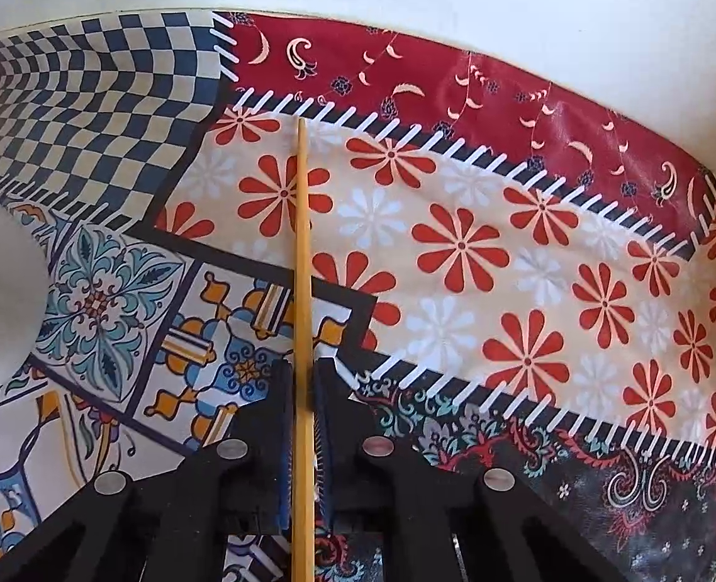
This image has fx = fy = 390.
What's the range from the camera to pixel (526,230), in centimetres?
15.6 centimetres
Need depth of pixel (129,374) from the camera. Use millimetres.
121 millimetres
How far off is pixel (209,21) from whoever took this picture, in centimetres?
13.9 centimetres
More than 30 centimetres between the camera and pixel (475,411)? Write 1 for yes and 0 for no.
0
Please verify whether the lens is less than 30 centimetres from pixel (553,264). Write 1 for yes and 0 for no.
1
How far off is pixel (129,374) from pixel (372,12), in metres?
0.174 metres
